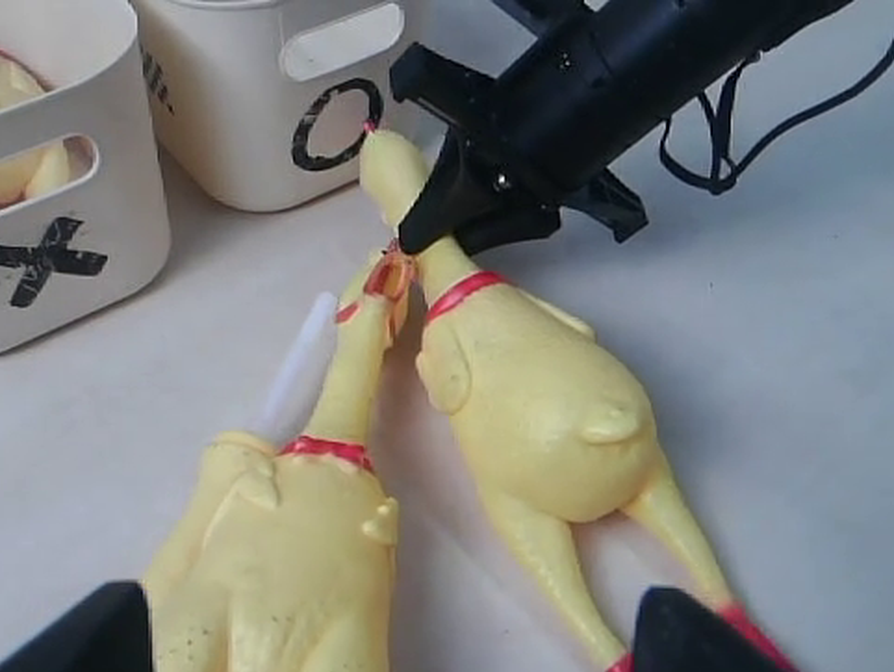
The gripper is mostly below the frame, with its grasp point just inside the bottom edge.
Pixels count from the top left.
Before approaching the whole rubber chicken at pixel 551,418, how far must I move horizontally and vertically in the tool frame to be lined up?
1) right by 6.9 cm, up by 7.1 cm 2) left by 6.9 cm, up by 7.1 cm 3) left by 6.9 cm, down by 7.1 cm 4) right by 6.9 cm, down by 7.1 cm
4

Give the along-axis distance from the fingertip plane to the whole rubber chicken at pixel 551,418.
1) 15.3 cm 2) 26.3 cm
2

